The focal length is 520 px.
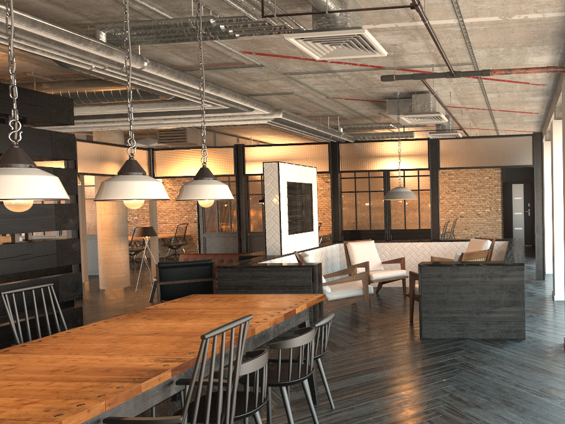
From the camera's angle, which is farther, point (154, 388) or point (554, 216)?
point (554, 216)

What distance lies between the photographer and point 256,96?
8071 millimetres

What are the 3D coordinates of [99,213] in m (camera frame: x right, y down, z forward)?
(-3.25, 0.04, 11.45)

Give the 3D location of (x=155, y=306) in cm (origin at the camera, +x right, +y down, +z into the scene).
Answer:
(-88, 70, 431)

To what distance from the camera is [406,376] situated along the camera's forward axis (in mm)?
4367

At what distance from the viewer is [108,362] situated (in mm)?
2824

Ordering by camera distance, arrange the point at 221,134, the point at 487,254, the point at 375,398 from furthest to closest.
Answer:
the point at 221,134
the point at 487,254
the point at 375,398

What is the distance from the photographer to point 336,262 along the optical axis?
9465mm

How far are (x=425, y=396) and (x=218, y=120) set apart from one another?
5.13m

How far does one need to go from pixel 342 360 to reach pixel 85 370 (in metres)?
2.83

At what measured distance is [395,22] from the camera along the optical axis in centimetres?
453

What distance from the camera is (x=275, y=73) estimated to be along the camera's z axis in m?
6.63

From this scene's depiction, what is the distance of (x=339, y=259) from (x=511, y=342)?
15.7ft

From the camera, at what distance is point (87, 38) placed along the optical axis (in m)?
4.51

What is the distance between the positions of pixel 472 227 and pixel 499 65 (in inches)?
345

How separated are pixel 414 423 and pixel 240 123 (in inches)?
225

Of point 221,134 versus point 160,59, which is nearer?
point 160,59

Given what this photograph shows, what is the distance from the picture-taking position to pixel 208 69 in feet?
21.6

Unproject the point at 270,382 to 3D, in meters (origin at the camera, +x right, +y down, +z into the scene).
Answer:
(-0.06, 1.00, 3.23)

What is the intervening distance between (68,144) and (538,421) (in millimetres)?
5727

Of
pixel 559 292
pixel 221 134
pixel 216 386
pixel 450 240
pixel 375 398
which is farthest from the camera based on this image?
pixel 221 134

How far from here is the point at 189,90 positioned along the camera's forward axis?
5.93 metres

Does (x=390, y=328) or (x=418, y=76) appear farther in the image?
(x=390, y=328)
